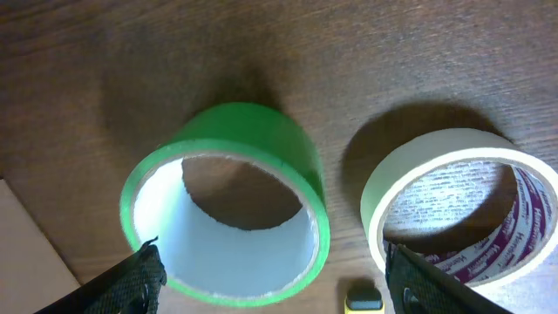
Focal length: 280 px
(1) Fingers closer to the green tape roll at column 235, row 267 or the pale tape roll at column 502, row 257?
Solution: the green tape roll
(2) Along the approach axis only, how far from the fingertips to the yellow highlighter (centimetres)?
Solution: approx. 6.1 centimetres
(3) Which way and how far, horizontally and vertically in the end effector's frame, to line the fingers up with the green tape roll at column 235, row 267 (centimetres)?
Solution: left by 2.3 centimetres, down by 5.0 centimetres
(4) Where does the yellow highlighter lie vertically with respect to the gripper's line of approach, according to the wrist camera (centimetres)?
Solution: down by 9.5 centimetres
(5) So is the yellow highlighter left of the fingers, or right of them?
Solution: right
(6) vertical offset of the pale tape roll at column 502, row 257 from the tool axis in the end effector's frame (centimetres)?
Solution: down by 4.4 centimetres
